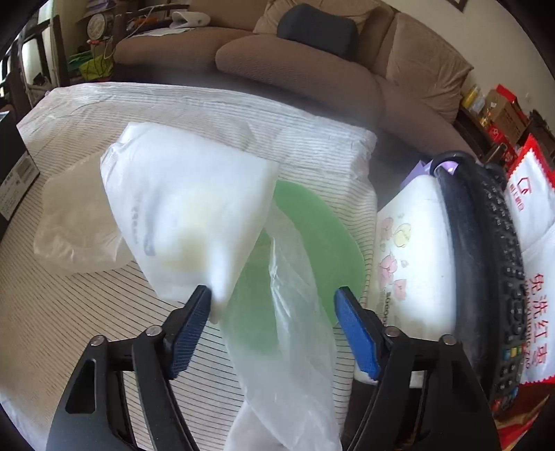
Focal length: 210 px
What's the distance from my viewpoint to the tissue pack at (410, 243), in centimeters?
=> Roughly 13 cm.
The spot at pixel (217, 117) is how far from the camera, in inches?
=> Depth: 10 in.
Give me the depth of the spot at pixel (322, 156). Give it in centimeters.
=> The spot at pixel (322, 156) sits about 22 cm away.
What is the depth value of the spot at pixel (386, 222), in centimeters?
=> The camera is 17 cm from the spot at pixel (386, 222).
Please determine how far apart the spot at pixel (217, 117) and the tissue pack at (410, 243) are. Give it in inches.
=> That's roughly 10 in.
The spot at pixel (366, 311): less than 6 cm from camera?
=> no
